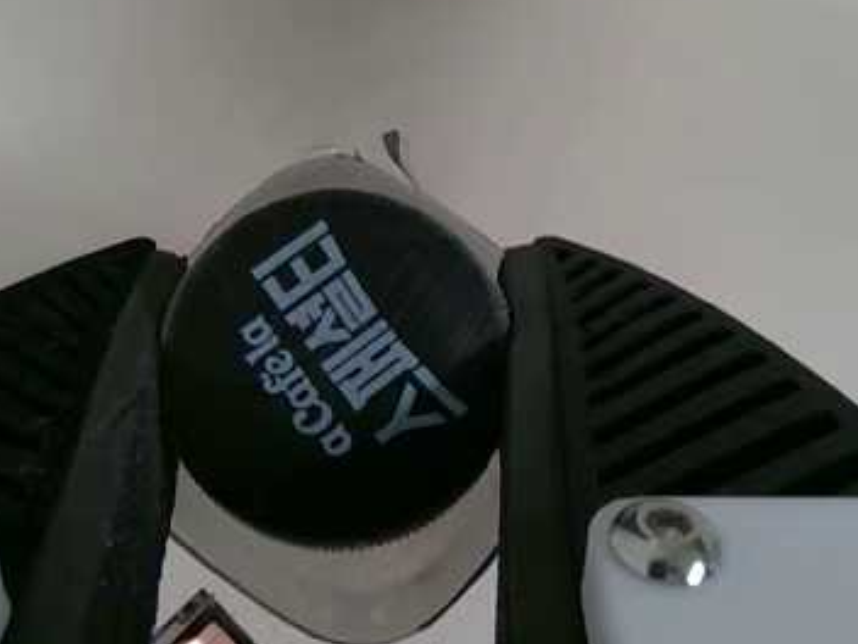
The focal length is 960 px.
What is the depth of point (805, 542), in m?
0.068
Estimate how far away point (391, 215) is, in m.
0.106
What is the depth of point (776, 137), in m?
0.340
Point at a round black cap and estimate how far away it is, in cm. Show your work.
Pixel: (337, 330)
Edge pixels: (332, 191), (332, 545)
Span in the image = 545 - 191 = 354 px
Physical span: about 3.9 cm
Distance from the camera = focal length * physical span / span in the image = 960 * 3.9 / 354 = 10.6 cm
